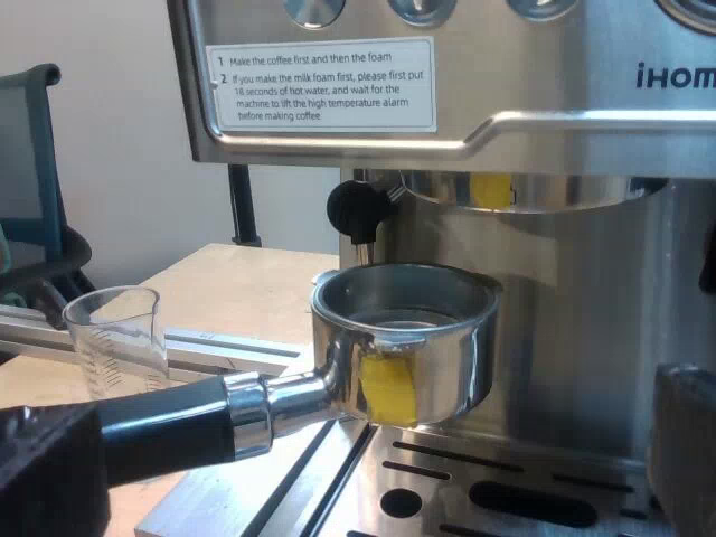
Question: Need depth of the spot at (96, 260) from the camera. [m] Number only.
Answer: 1.419

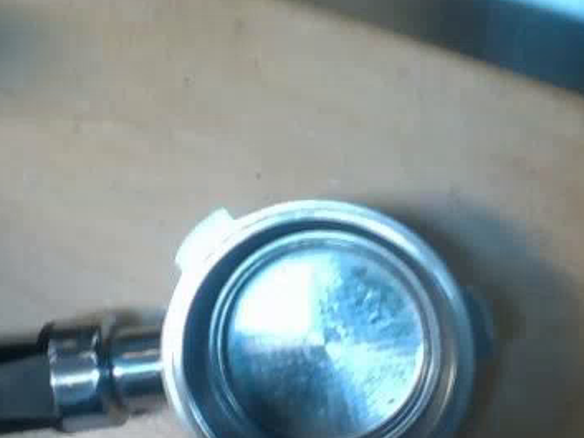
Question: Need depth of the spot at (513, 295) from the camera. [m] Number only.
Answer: 0.222

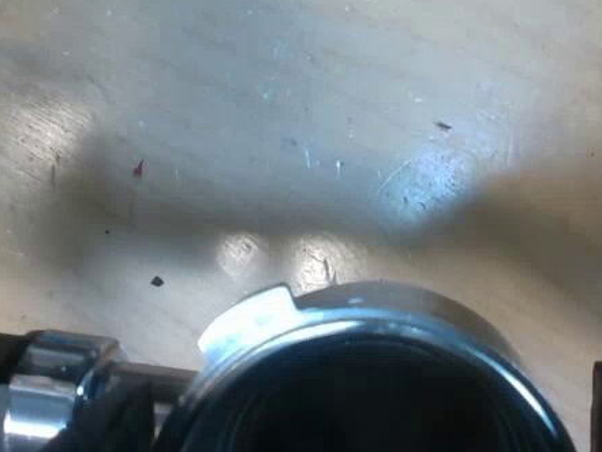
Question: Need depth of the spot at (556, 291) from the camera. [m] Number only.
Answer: 0.231

